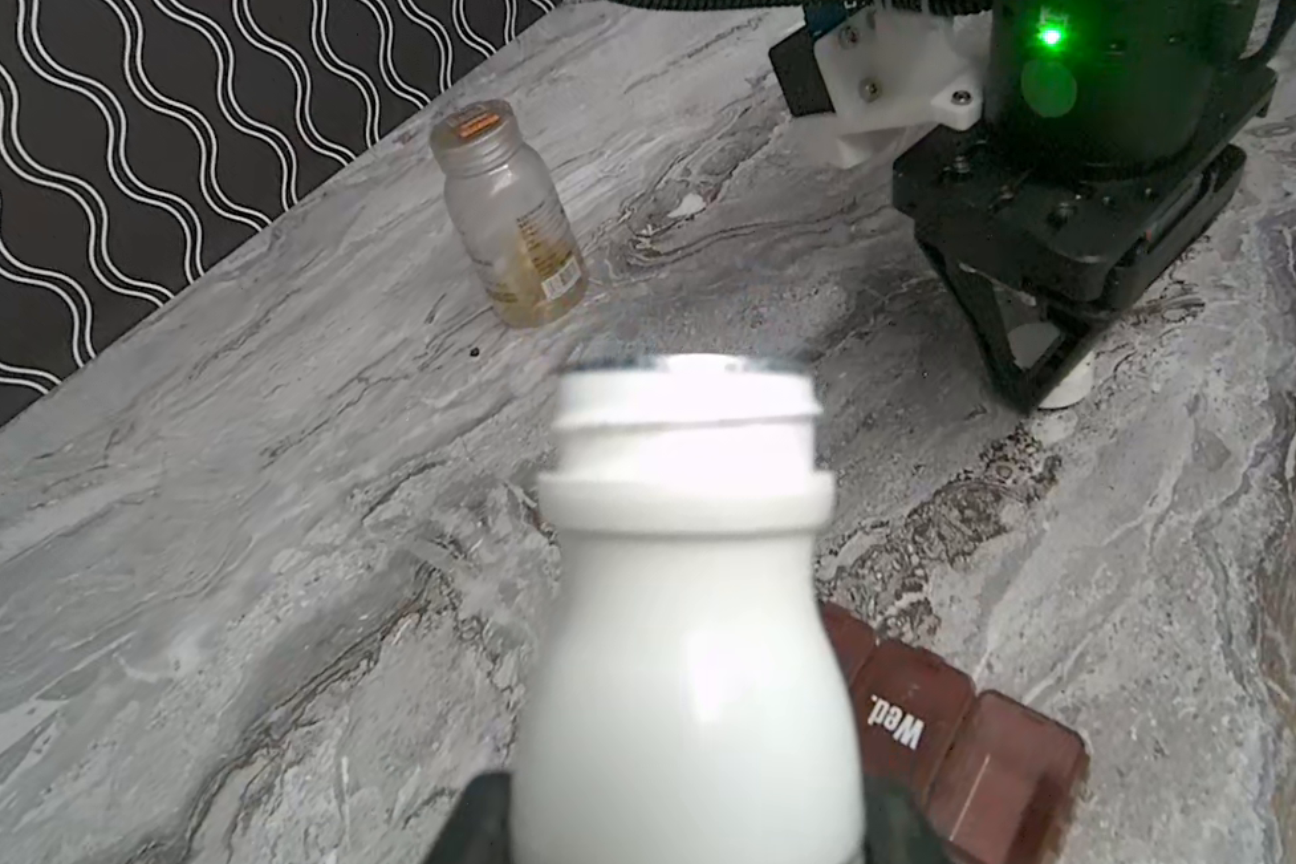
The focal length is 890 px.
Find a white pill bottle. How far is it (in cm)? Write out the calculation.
Pixel: (687, 670)
Opposite edges: (515, 755), (858, 755)
Apparent size = 858 - 515 = 343 px
Actual size ~ 3.0 cm
Distance from the camera = focal length * actual size / apparent size = 890 * 3.0 / 343 = 7.8 cm
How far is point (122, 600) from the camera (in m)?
0.375
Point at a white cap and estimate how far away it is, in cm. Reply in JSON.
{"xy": [1067, 390], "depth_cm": 31.1}
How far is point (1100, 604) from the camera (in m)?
0.261
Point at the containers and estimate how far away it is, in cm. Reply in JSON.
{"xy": [976, 765], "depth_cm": 21.7}
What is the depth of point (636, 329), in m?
0.418
